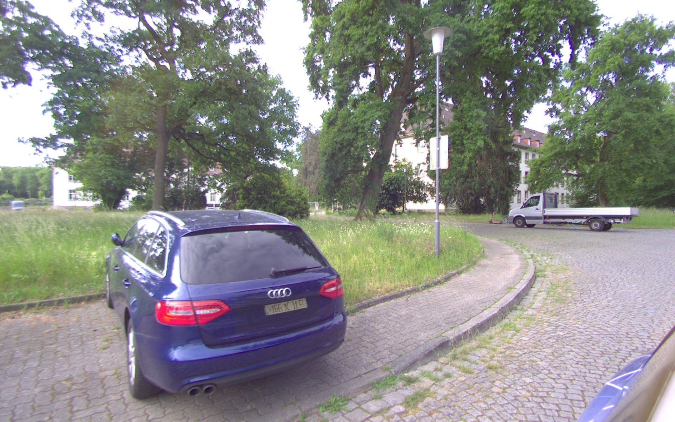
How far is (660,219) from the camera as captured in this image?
24588 millimetres

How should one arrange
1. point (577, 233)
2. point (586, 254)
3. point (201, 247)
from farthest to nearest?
1. point (577, 233)
2. point (586, 254)
3. point (201, 247)

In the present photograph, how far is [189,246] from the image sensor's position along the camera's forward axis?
312cm

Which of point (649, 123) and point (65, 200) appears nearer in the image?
point (649, 123)

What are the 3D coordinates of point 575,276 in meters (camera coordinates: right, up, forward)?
(5.11, -1.35, 7.71)

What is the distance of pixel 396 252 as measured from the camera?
297 inches

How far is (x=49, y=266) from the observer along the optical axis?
572 centimetres

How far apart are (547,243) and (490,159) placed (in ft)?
79.8

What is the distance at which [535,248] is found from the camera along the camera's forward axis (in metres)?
12.6

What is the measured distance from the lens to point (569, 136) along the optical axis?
152ft

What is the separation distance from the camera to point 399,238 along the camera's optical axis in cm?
894

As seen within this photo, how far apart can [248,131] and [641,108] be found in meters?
42.2

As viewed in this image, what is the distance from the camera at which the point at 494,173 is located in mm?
35205

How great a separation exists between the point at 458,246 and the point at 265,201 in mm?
19256

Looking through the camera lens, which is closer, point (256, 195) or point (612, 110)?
point (256, 195)

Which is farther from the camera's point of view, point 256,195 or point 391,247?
point 256,195

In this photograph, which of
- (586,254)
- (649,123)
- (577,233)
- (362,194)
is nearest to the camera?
(586,254)

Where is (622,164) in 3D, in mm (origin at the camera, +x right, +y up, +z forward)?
(31714, 4960, 39916)

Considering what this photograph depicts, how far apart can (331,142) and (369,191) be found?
4491mm

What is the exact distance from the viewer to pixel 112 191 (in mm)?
41245

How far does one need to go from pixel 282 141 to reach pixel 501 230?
2632cm

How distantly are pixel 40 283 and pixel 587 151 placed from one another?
5096 centimetres

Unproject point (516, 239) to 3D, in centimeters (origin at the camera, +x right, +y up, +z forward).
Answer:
(810, -122, 1622)
